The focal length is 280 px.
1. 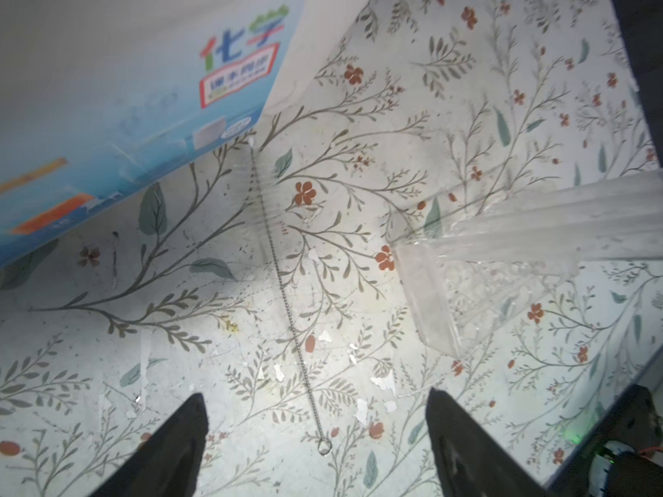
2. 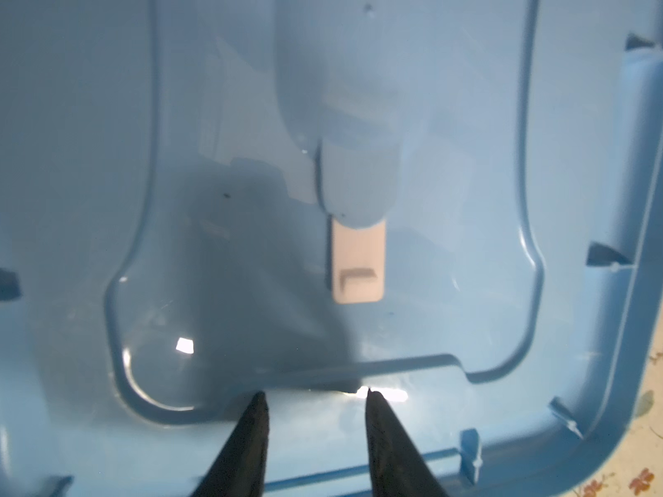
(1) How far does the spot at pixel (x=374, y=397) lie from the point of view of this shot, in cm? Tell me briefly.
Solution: The camera is 8.9 cm from the spot at pixel (x=374, y=397).
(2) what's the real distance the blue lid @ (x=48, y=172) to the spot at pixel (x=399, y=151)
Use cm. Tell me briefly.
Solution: 10.2 cm
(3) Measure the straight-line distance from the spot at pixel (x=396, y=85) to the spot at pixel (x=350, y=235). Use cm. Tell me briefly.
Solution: Straight line: 4.6 cm.
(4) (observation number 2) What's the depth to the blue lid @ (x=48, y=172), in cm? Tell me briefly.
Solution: About 7.2 cm.
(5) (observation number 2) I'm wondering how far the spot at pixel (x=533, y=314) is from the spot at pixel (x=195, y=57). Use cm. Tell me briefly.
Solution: The distance is about 15.1 cm.
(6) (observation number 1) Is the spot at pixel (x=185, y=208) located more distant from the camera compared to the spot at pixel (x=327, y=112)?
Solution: no
